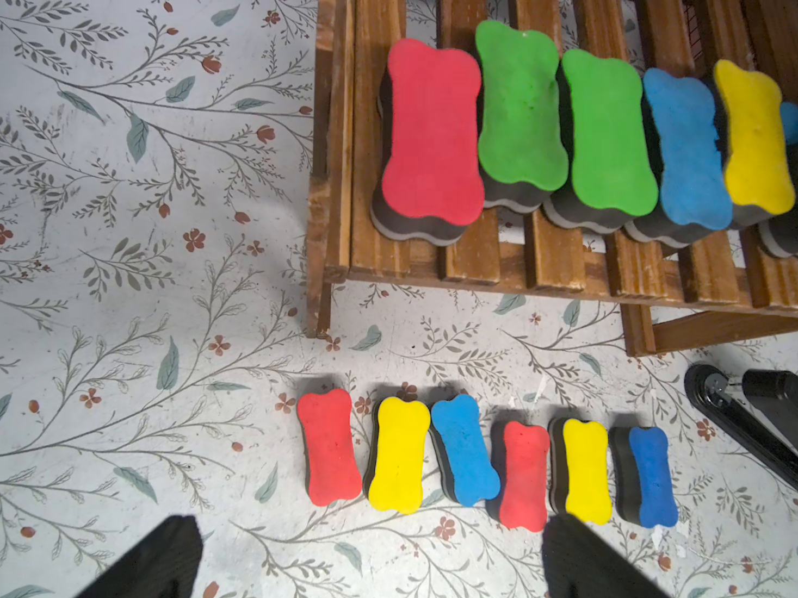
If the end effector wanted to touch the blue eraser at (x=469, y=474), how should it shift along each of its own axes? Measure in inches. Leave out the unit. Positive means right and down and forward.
[2.9, 4.7, 5.0]

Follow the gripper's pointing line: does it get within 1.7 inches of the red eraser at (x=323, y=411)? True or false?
false

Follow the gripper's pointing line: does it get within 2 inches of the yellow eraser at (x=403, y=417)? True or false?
false

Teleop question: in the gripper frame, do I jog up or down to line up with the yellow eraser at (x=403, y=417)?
down

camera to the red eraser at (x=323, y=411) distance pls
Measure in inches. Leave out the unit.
9.9

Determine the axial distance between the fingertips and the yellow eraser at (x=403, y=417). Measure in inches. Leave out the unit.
5.6

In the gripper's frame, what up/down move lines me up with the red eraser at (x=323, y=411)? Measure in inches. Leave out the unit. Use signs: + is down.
2.9

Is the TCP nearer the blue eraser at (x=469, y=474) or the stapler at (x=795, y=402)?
blue eraser

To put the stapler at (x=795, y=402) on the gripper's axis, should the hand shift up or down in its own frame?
down

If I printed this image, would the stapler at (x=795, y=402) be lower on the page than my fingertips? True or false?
false

